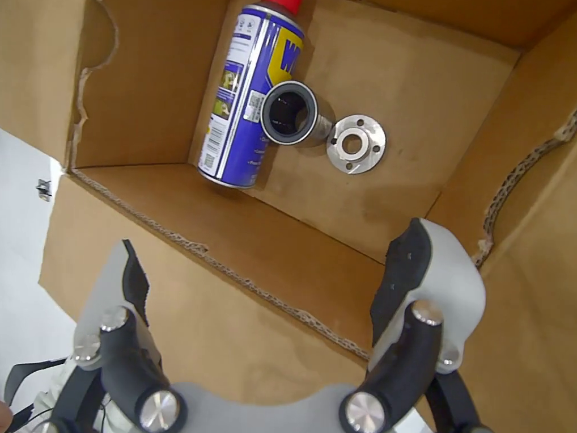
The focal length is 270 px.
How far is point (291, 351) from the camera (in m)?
0.169
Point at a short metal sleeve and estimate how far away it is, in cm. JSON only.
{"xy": [291, 117], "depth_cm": 25.6}
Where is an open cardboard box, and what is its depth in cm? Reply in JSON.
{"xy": [429, 4], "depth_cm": 20.3}
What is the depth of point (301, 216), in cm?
31.9
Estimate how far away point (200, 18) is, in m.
0.271
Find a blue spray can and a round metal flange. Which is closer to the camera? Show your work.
Blue spray can: pixel (248, 102), depth: about 24.7 cm
Round metal flange: pixel (356, 143), depth: about 27.2 cm
Comparison: 24.7 < 27.2
Closer: blue spray can
